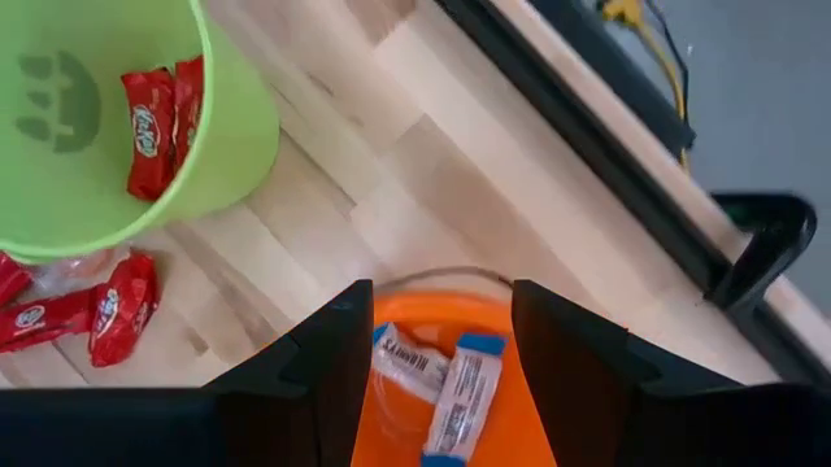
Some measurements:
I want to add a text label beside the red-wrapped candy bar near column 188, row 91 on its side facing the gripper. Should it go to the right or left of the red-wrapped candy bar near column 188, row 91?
right
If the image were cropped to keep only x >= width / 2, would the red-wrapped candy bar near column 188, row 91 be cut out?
yes
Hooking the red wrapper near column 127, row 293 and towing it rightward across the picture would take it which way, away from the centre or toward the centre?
toward the centre
